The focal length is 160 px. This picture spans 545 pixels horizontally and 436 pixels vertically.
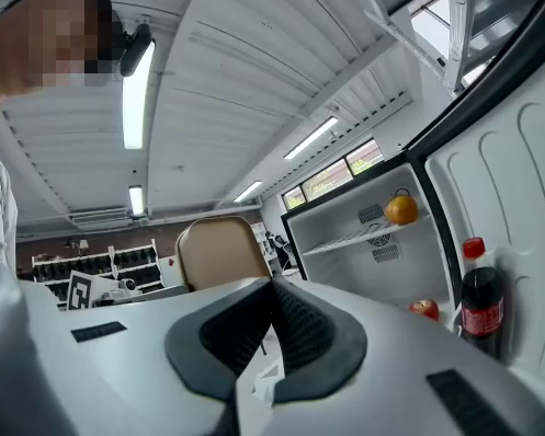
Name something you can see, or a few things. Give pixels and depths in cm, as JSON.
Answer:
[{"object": "container", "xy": [218, 254], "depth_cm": 20.5}]

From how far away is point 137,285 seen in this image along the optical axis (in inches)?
113.34

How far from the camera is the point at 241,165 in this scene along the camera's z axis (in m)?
3.465

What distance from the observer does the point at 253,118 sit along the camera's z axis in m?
2.187

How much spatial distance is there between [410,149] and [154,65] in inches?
69.57

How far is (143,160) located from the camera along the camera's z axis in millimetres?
2061

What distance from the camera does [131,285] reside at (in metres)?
2.739

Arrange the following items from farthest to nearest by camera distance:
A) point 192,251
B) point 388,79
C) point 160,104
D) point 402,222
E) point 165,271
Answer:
point 165,271
point 388,79
point 160,104
point 402,222
point 192,251

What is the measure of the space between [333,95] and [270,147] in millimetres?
1426

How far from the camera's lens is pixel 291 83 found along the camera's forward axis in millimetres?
1714

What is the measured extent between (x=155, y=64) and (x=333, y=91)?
7.116ft

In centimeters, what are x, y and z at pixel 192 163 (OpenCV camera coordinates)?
(-145.4, -94.9, 271.1)

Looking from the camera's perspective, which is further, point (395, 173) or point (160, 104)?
point (160, 104)

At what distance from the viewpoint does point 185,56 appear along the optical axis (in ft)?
3.210

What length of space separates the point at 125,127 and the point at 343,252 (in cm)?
195.6

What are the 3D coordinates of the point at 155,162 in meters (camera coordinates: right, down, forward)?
(-1.661, -0.732, 1.962)

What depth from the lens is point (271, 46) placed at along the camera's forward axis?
1.142 meters

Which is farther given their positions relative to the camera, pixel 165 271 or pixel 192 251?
pixel 165 271
